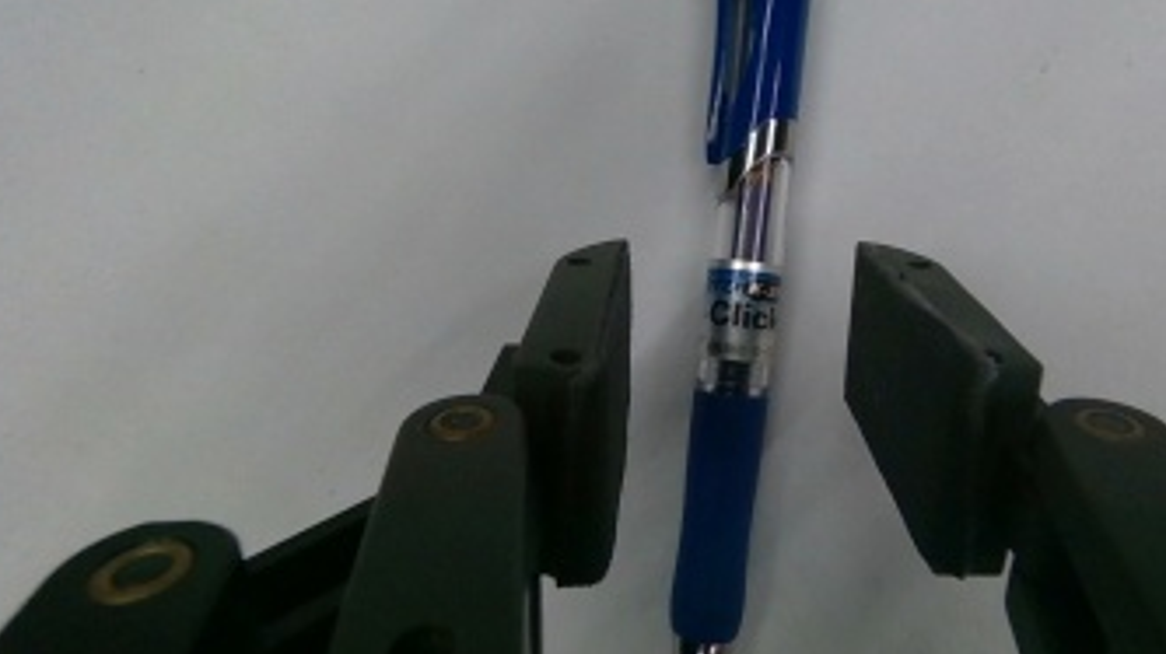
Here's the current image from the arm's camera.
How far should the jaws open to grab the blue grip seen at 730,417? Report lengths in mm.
approx. 10 mm
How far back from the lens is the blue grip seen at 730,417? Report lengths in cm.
approx. 11.7 cm
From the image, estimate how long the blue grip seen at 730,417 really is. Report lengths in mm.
approx. 39 mm
